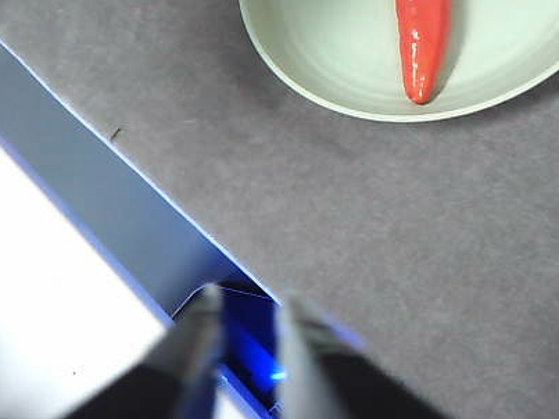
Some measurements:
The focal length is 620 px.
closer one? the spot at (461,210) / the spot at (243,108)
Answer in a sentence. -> Depth-wise, of the spot at (461,210) and the spot at (243,108), the nearer is the spot at (461,210).
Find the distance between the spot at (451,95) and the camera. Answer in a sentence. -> The spot at (451,95) appears at a camera distance of 31.6cm.
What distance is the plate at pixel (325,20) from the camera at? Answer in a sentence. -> The distance between the camera and the plate at pixel (325,20) comes out to 35.2cm.
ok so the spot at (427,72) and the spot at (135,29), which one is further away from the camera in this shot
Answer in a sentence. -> Of the spot at (427,72) and the spot at (135,29), the more remote from the camera is the spot at (135,29).
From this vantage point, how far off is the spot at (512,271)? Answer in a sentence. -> In this image, the depth of the spot at (512,271) is roughly 29.5cm.
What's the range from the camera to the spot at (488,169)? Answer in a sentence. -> The spot at (488,169) has a depth from the camera of 30.8cm.
